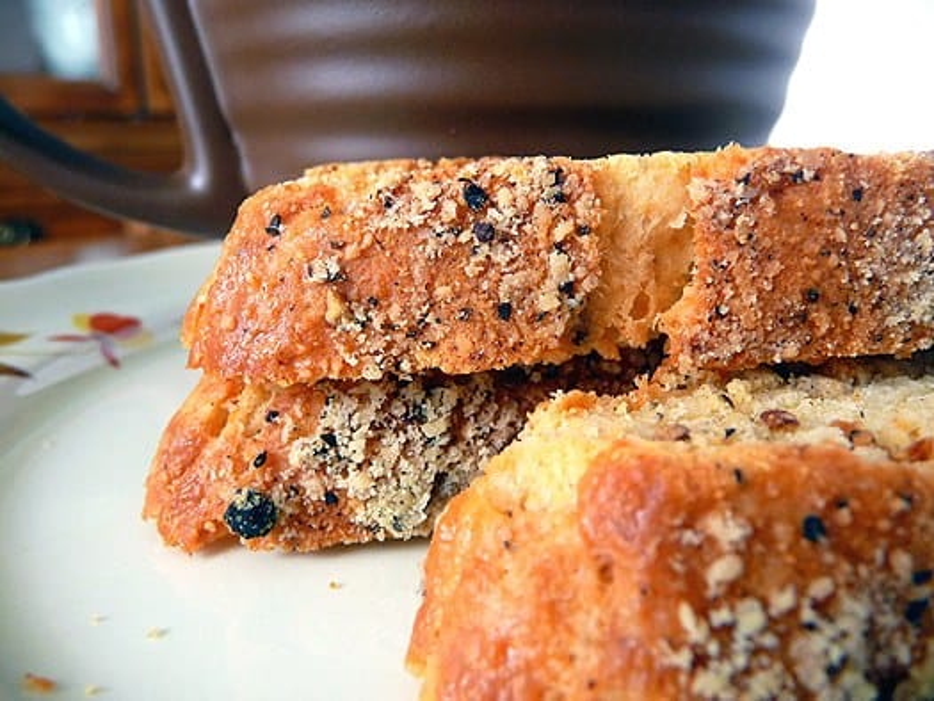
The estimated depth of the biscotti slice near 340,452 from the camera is 16.7 cm.
